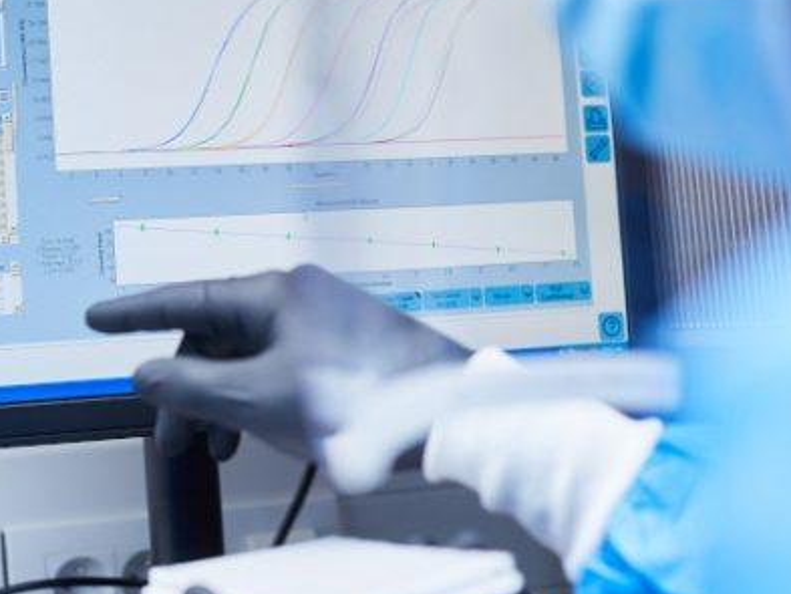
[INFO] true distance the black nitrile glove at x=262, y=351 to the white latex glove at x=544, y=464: 154mm
